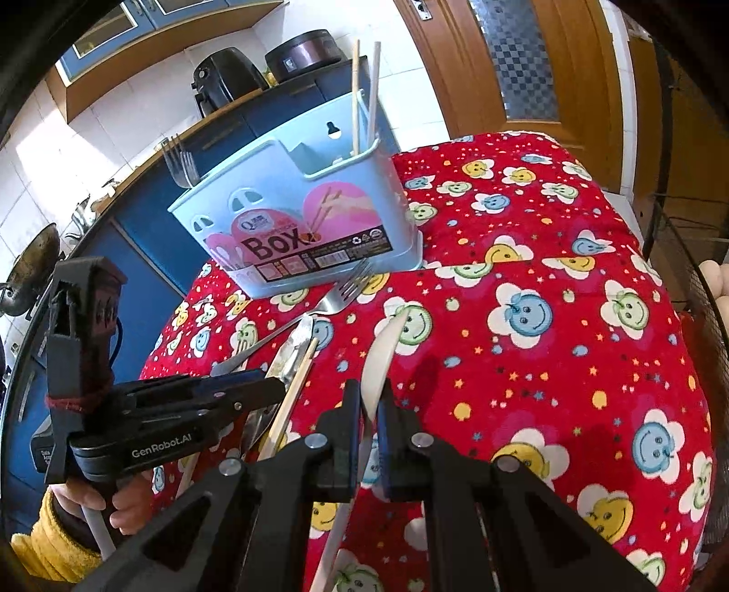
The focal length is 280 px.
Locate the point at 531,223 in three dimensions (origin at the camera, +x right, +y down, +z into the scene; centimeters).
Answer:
(13.7, -7.6, 19.2)

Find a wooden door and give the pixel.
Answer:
(524, 68)

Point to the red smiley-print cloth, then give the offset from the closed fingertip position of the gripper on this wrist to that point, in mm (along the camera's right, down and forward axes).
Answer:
(547, 319), offset (102, -35, 6)

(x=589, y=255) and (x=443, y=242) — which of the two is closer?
(x=589, y=255)

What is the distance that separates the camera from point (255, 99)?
0.60 metres

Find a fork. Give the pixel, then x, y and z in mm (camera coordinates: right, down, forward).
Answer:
(178, 160), at (-185, -155, 198)

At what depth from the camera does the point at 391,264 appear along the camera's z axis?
0.703 ft

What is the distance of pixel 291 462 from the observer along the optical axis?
68mm

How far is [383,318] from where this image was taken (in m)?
0.19

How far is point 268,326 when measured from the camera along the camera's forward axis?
0.747ft

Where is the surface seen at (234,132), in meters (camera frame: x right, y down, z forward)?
(-0.368, -0.517, 0.599)

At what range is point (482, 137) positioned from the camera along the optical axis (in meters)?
0.29

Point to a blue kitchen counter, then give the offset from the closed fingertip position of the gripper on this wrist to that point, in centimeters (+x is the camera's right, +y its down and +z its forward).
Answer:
(151, 255), offset (-50.9, -18.0, 37.8)

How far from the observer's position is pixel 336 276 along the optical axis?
22.9cm

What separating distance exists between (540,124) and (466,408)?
1314 mm

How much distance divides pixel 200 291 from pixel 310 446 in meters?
0.39

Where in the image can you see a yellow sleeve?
(55, 538)

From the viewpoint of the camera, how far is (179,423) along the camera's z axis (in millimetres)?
103

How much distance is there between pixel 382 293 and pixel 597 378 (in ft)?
0.49

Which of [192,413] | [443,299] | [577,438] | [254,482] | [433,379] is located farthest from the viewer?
[443,299]

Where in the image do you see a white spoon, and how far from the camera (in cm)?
(387, 351), 11.3 cm

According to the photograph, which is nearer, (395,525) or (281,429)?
(395,525)

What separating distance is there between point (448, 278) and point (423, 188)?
172 millimetres
